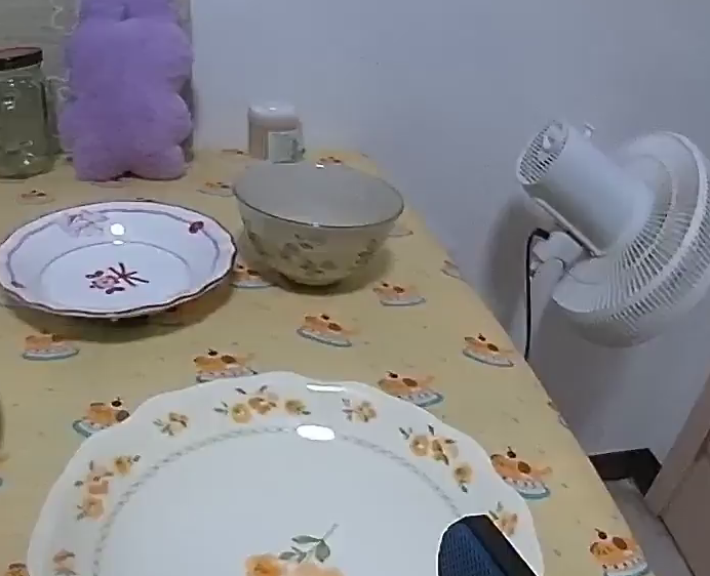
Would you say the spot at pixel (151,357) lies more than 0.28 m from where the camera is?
yes
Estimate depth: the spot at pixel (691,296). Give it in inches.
25.4 in or so.
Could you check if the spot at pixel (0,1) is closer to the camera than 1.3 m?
yes
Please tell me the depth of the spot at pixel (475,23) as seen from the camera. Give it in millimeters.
The depth is 759 mm.
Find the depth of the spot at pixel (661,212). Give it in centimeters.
Depth: 68.9 cm.
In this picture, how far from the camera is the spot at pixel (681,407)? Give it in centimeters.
Its depth is about 128.4 cm.
